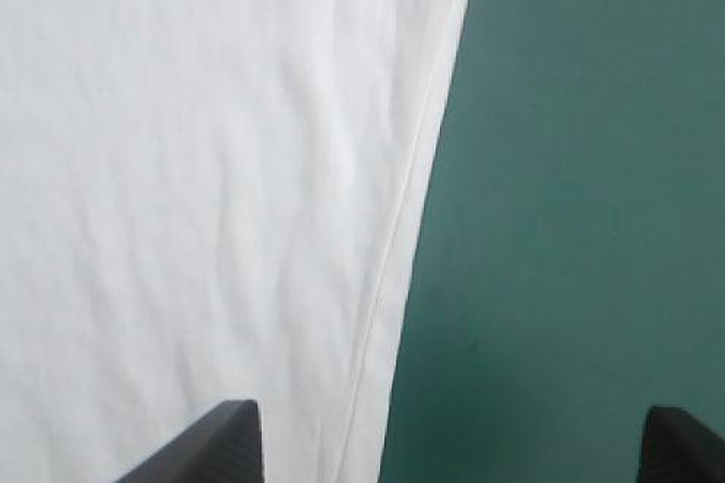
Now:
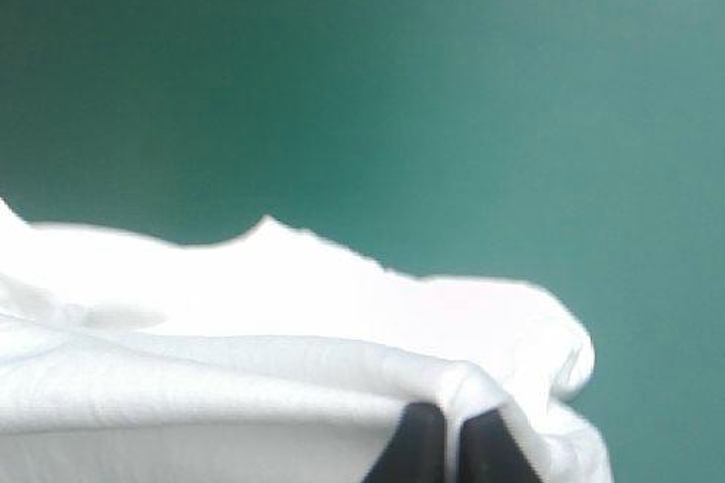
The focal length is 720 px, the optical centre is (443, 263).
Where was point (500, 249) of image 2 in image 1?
out of view
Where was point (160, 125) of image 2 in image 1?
out of view
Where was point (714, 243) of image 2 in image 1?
out of view
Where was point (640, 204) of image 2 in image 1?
out of view
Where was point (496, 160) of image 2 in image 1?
out of view
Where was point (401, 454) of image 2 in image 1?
on the gripper
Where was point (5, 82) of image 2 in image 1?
out of view
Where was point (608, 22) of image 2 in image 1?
out of view
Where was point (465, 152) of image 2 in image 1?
out of view
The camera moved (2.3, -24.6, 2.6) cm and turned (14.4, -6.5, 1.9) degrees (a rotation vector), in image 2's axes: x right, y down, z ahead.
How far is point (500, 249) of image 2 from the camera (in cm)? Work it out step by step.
Match in image 1: out of view, so can't triangulate
Depth by eye ≈ 33.7 cm
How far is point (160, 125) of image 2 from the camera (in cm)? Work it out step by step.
Match in image 1: out of view, so can't triangulate
Depth by eye ≈ 38.2 cm
